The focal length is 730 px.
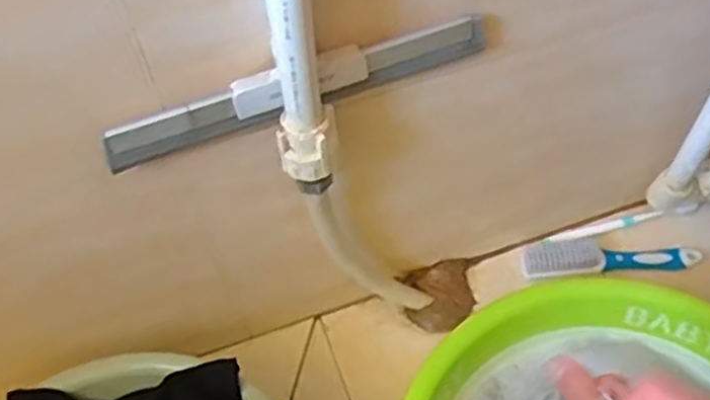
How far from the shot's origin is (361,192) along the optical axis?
2.165 feet

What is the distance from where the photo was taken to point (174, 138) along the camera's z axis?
53.3 cm

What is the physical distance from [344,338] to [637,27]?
410mm

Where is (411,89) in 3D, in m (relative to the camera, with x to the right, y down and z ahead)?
(0.045, -0.088, 0.583)

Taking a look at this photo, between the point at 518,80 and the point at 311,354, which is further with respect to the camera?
the point at 311,354

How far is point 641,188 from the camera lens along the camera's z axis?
80.0cm

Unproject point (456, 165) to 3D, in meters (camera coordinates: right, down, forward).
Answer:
(0.096, -0.033, 0.694)

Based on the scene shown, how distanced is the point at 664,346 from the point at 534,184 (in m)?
0.21

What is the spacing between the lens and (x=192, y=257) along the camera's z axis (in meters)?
0.67

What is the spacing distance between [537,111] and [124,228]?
1.260 feet

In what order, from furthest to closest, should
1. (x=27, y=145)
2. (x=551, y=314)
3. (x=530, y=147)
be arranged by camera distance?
(x=530, y=147) → (x=551, y=314) → (x=27, y=145)

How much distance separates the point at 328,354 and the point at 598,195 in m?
0.34

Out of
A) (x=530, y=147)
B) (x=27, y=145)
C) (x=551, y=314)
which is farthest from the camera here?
(x=530, y=147)

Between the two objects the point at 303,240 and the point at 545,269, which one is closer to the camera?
the point at 303,240

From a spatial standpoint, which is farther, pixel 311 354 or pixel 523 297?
pixel 311 354

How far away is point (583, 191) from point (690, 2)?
9.40 inches

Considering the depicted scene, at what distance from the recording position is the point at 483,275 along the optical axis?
78.9 centimetres

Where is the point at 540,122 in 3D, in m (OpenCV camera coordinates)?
(0.176, -0.074, 0.695)

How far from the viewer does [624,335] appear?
65.1 cm

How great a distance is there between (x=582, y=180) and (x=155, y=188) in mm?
443

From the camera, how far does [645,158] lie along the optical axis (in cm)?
76.8

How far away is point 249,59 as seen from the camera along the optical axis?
0.51m

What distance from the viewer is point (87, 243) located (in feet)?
2.06
